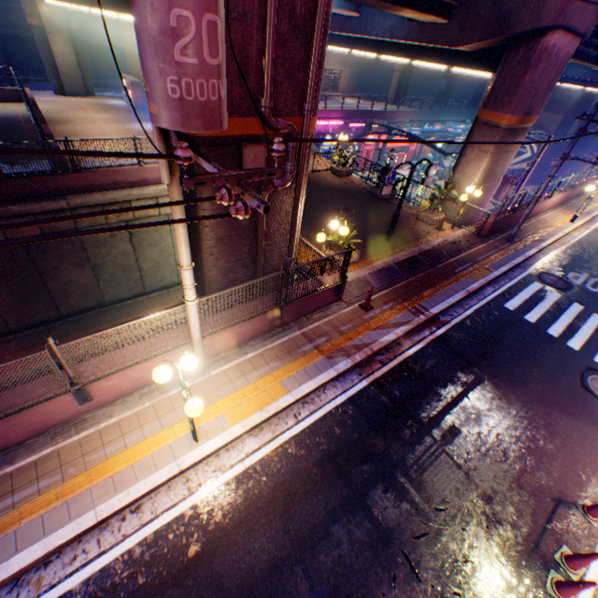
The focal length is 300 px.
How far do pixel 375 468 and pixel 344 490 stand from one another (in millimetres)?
838

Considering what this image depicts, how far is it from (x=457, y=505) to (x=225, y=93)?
7.98 m

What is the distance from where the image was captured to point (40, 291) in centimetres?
1410

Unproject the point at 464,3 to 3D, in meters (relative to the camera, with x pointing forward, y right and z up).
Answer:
(12.35, 6.85, 12.22)

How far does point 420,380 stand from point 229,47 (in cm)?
864

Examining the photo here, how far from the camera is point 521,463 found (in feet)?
22.4

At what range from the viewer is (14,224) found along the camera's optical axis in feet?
6.70

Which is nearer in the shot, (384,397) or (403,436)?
(403,436)

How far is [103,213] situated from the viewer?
2.27 metres

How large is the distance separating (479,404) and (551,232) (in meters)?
14.8

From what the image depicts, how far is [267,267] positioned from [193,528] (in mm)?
6417

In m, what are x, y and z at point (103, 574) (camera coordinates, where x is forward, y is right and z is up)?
(4.67, -3.06, -4.30)

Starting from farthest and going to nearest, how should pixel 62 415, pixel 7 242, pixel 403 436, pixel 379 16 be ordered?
1. pixel 379 16
2. pixel 403 436
3. pixel 62 415
4. pixel 7 242

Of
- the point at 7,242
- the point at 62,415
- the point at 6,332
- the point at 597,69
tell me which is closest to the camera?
the point at 7,242

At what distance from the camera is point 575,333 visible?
1070cm

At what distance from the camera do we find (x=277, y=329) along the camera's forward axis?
8.70 m

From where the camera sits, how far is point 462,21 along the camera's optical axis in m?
12.6

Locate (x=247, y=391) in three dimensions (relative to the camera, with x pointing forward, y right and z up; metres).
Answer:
(7.12, -1.23, -2.19)

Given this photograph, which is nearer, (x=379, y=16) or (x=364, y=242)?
(x=364, y=242)

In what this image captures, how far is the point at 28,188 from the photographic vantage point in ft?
38.8

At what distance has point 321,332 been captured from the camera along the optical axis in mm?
8891

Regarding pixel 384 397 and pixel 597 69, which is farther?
pixel 597 69

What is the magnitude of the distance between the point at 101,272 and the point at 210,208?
1166 cm
